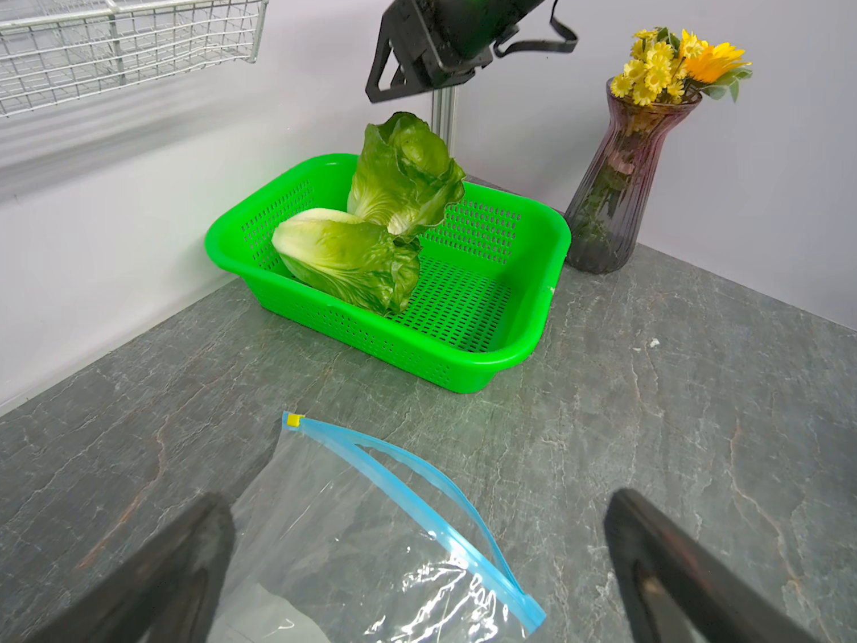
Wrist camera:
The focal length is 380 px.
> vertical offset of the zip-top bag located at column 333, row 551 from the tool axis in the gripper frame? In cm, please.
Down 21.6cm.
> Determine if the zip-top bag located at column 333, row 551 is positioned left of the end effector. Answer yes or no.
Yes.
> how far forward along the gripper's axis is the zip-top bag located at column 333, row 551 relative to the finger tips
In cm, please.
12.2cm.
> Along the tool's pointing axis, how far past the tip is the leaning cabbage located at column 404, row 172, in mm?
365mm.
